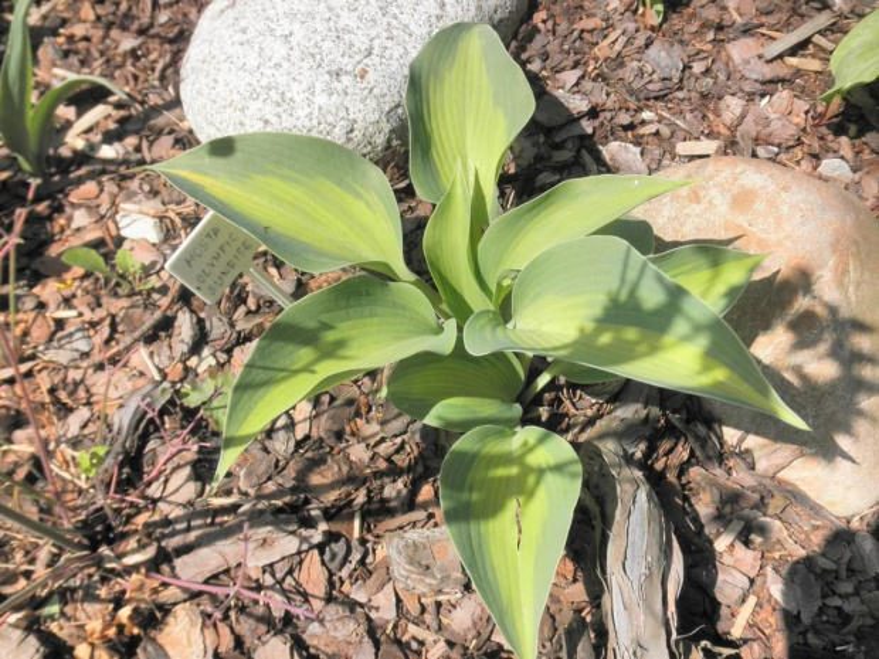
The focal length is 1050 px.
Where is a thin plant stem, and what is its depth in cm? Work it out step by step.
Location: (230, 590)
Edges: (146, 574), (314, 614)
Size in the image = sqrt((314 - 146)^2 + (614 - 574)^2) = 173 px
Physical size: about 10.3 cm
Depth = focal length * physical size / size in the image = 1050 * 10.3 / 173 = 62.5 cm
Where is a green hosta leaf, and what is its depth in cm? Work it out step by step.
Location: (625, 325)
Edges: (515, 288), (804, 424)
Size in the image = sqrt((804 - 515)^2 + (424 - 288)^2) = 319 px
Physical size: about 15.5 cm
Depth = focal length * physical size / size in the image = 1050 * 15.5 / 319 = 51.0 cm
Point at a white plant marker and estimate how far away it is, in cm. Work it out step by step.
Location: (220, 261)
Edges: (180, 245), (292, 301)
Size in the image = sqrt((292 - 180)^2 + (301 - 245)^2) = 125 px
Physical size: about 6.9 cm
Depth = focal length * physical size / size in the image = 1050 * 6.9 / 125 = 58.0 cm
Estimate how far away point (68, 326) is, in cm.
74.0
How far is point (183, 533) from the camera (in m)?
0.65
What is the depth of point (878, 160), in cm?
74.2
